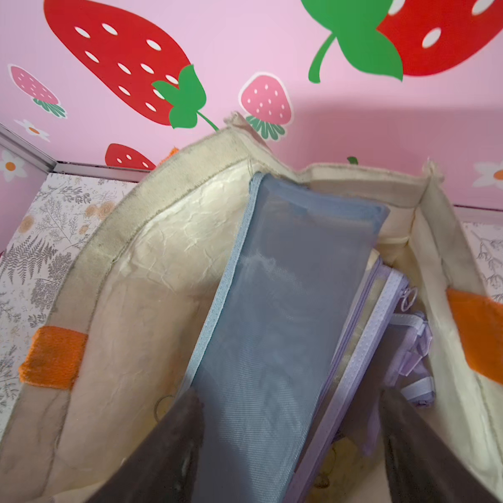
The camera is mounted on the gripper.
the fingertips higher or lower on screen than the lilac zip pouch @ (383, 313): Lower.
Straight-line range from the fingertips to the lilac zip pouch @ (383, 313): 15.4 centimetres.
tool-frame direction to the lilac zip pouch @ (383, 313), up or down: Down.
